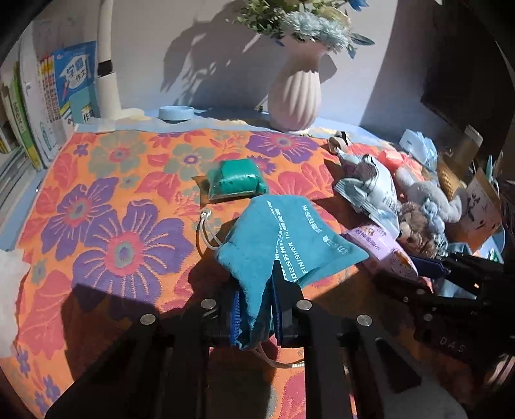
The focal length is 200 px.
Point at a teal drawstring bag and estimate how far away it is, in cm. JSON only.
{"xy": [306, 259], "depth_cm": 13.8}
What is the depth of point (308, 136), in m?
0.317
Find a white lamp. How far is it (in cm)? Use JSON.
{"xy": [108, 95], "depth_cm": 25.2}
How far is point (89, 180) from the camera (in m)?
0.179
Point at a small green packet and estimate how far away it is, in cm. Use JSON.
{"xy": [233, 178], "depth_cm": 17.2}
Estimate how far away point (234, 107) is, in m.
0.394
